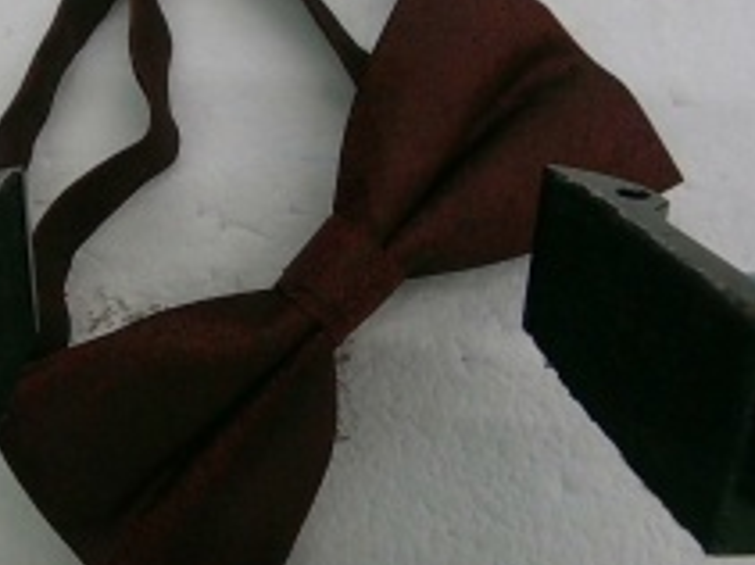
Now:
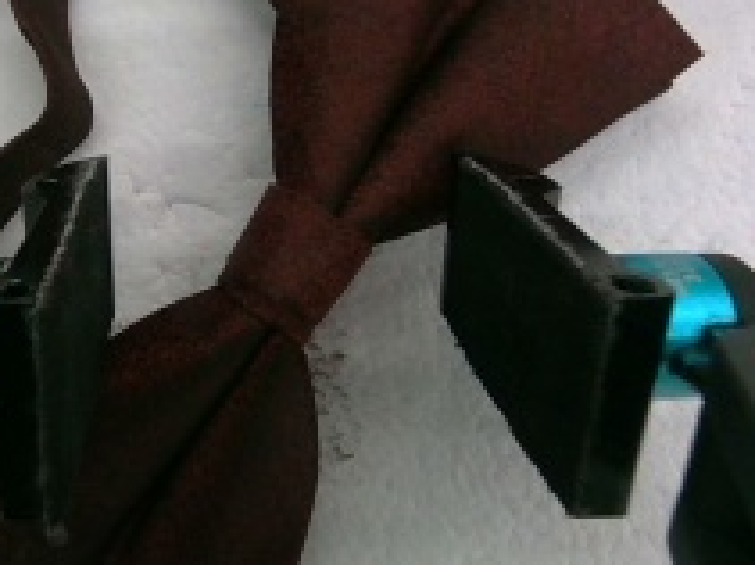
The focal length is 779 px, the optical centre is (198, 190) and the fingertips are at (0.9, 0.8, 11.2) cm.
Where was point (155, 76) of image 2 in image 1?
[227, 127]
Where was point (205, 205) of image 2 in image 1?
[254, 230]
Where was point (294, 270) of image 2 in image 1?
[343, 284]
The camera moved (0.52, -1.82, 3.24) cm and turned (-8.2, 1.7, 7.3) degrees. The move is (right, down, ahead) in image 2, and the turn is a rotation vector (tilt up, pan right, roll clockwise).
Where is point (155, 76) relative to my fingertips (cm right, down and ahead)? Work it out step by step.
Match in image 1: (227, 127)
Lens distortion: small
With the camera's turn undone = (227, 127) rotated by (8.2, -1.7, -7.3) degrees = (189, 11)
Disparity in y = 11 − 76 = -65 px
Pixels from centre = 11 − 190 = -179 px
Depth = (focal length × move down − pixels from centre × move ahead) ÷ disparity = (779 × (-1.82) − (-179) × 3.24) ÷ (-65) = (-1417.78 − (-579.96)) ÷ (-65) = -837.82 ÷ (-65) = 12.9 cm
Right of the camera = (x − centre x) × depth ÷ focal length = (155 − 198) × 12.9 ÷ 779 = -0.7 cm
Down from the camera = (y − centre y) × depth ÷ focal length = (76 − 190) × 12.9 ÷ 779 = -1.9 cm
From the fingertips = (right, down, depth) − fingertips = (-0.7, -1.9, 12.9) − (0.9, 0.8, 11.2) = (-1.6, -2.7, 1.7) cm
Between the fingers? no
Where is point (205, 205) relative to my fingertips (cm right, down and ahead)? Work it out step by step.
Match in image 1: (254, 230)
Lens distortion: small
With the camera's turn undone = (254, 230) rotated by (8.2, -1.7, -7.3) degrees = (229, 113)
Disparity in y = 113 − 205 = -92 px
Pixels from centre = 113 − 190 = -77 px
Depth = (focal length × move down − pixels from centre × move ahead) ÷ disparity = (779 × (-1.82) − (-77) × 3.24) ÷ (-92) = (-1417.78 − (-249.48)) ÷ (-92) = -1168.3 ÷ (-92) = 12.7 cm
Right of the camera = (x − centre x) × depth ÷ focal length = (205 − 198) × 12.7 ÷ 779 = 0.1 cm
Down from the camera = (y − centre y) × depth ÷ focal length = (205 − 190) × 12.7 ÷ 779 = 0.2 cm
From the fingertips = (right, down, depth) − fingertips = (0.1, 0.2, 12.7) − (0.9, 0.8, 11.2) = (-0.8, -0.6, 1.5) cm
Between the fingers? no
